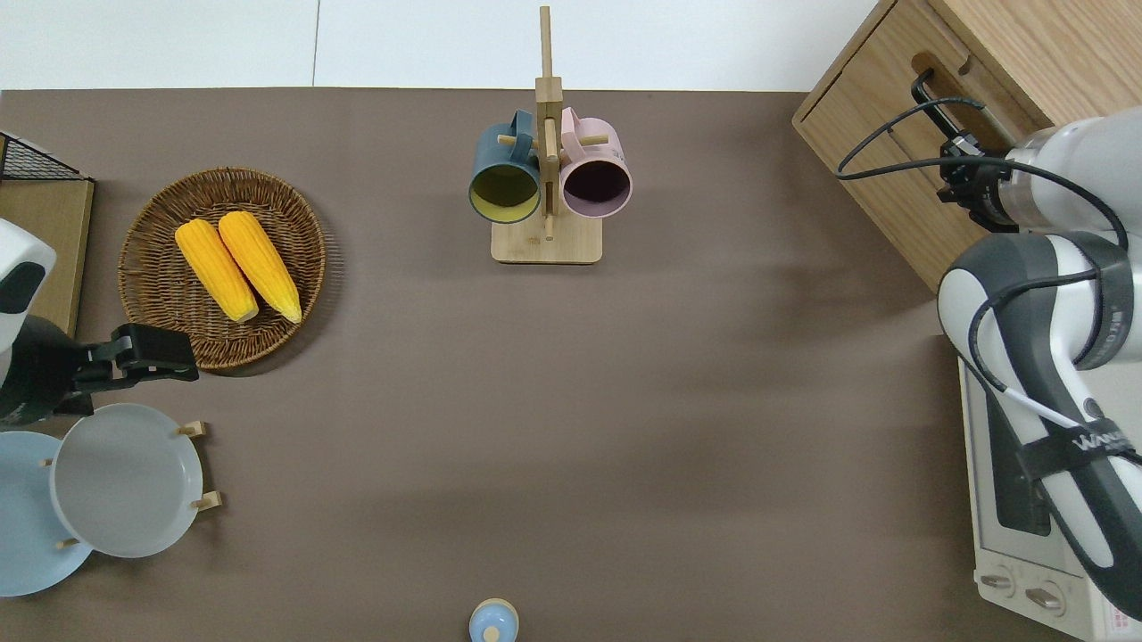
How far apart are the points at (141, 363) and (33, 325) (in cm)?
6.3
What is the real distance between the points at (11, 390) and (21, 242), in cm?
9.0
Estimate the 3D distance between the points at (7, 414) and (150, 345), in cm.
8.7
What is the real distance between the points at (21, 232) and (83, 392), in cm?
13.0
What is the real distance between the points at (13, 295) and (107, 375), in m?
0.11
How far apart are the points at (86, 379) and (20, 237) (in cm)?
12.4
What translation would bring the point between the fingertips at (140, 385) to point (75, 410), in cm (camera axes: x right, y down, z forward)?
-3.7, 1.8, -2.2
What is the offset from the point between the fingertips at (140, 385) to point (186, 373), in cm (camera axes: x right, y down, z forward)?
4.7, -1.2, -1.3
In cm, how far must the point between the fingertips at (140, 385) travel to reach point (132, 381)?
7.9
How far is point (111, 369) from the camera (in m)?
0.43
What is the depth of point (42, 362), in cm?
38.1
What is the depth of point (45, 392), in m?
0.39
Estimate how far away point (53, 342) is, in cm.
39.3
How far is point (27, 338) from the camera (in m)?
0.38
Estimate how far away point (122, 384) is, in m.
0.45
